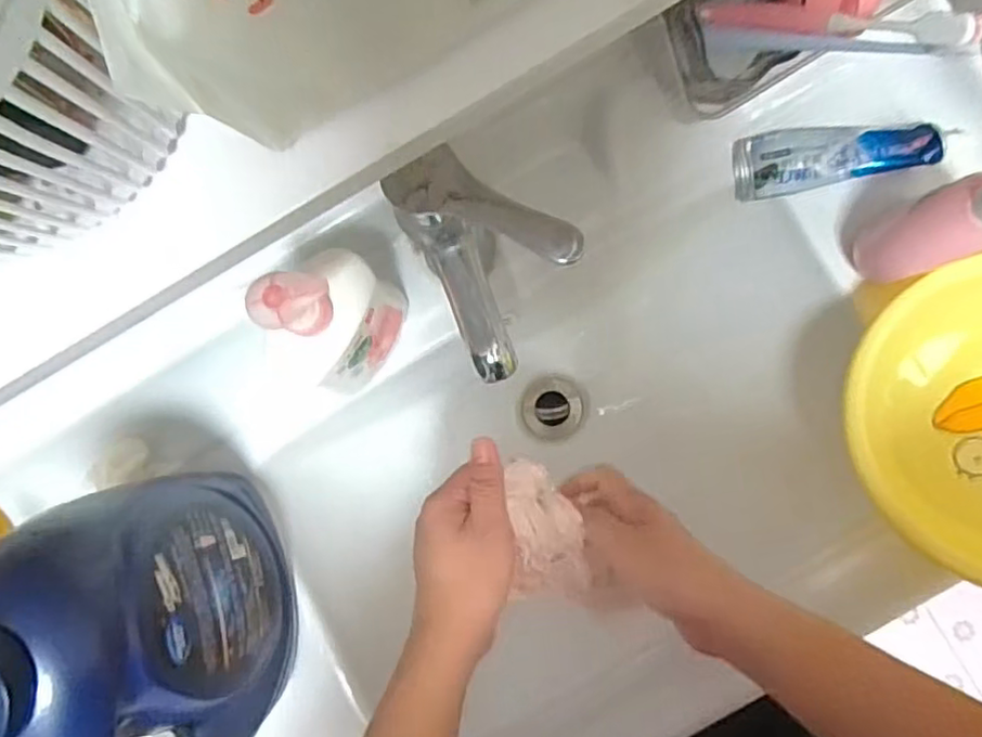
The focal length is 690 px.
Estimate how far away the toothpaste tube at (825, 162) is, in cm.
53.4
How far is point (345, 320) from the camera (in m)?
0.437
